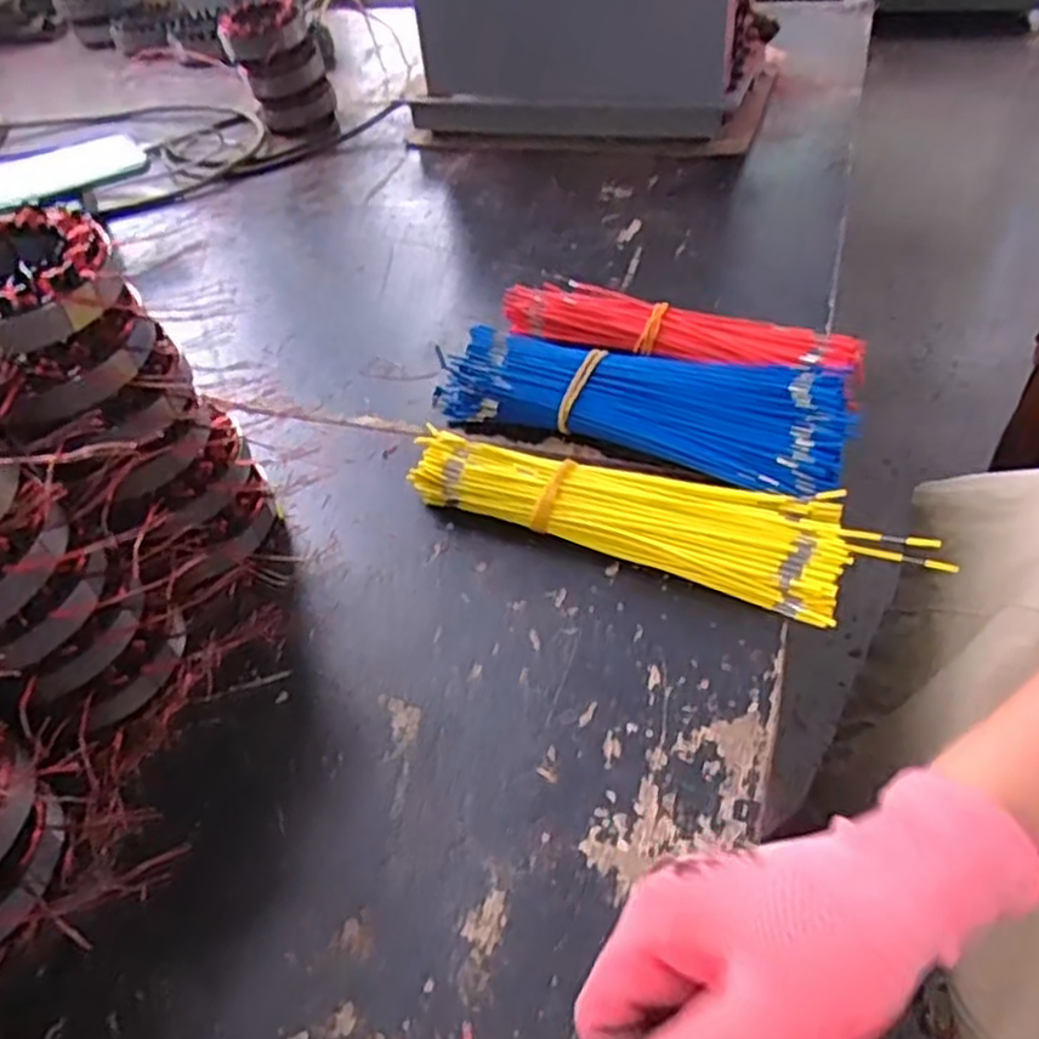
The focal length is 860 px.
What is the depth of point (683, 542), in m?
0.45
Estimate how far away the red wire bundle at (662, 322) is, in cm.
59.0
